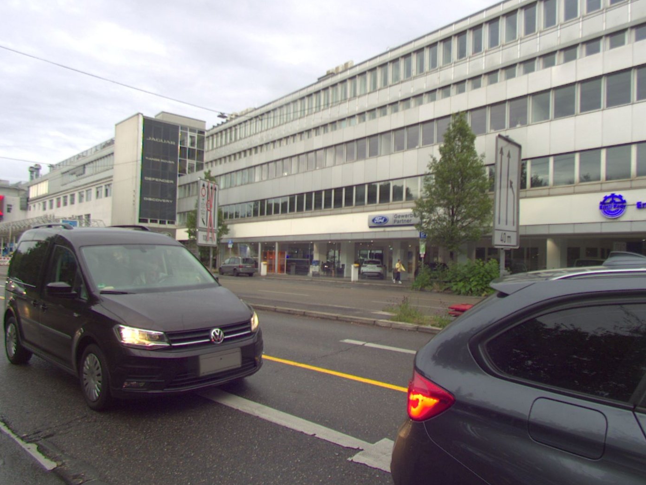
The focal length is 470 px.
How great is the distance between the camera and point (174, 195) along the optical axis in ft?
202

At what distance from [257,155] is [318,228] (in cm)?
1893

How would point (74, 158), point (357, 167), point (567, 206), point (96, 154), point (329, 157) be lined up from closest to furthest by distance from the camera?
point (567, 206) → point (357, 167) → point (329, 157) → point (96, 154) → point (74, 158)

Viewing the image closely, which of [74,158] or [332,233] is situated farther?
[74,158]

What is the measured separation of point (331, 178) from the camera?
3798 cm

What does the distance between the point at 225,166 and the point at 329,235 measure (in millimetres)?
19867

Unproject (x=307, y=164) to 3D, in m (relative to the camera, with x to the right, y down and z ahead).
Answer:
(-1.40, -6.70, 41.13)

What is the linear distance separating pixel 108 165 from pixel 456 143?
55863 mm

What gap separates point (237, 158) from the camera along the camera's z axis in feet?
190

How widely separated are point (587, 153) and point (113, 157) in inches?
2288

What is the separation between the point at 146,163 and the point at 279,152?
24.1 m

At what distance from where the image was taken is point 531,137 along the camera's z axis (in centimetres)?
2540

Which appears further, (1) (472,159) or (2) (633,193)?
(1) (472,159)

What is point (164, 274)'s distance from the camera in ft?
20.6

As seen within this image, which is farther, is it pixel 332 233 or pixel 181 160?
pixel 181 160

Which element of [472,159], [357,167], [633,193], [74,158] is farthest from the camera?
[74,158]

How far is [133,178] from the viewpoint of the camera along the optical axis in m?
58.9

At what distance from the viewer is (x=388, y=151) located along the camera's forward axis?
34882 mm

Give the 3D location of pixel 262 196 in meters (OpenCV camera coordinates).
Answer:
(-5.99, -4.39, 45.76)

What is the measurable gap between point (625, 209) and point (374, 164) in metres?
16.7

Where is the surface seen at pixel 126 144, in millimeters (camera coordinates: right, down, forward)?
(-25807, -12527, 60945)

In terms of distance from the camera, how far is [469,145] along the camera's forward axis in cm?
2529

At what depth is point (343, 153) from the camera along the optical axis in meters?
37.2
